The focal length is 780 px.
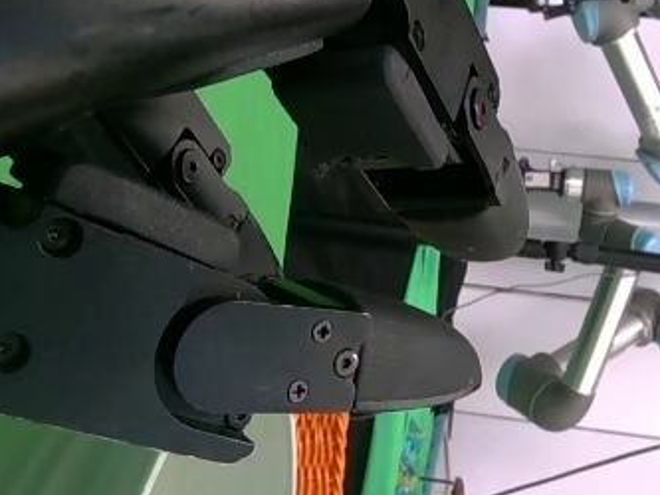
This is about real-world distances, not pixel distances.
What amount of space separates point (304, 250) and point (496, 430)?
1486 mm

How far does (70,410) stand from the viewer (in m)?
0.096

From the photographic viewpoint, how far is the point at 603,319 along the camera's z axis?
157.1 cm

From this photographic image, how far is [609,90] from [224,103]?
6.202ft

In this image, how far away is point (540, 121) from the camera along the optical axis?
2.177 m

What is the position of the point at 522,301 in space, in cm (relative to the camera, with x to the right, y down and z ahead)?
(54.8, 15.5, 218.1)

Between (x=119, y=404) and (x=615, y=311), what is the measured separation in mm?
1595

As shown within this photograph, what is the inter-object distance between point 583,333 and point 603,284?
115mm

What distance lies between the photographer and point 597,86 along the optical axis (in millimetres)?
2130

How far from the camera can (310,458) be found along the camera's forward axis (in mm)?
511

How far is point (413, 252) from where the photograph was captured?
0.967 meters

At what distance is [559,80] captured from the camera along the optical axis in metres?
2.145

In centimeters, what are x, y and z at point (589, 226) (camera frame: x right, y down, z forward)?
(55.2, -4.4, 161.3)

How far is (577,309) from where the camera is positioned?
214.7cm

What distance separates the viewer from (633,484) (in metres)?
2.161

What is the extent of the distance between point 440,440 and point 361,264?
0.987 metres

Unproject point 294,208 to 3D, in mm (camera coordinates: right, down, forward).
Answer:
(-44, -50, 1000)
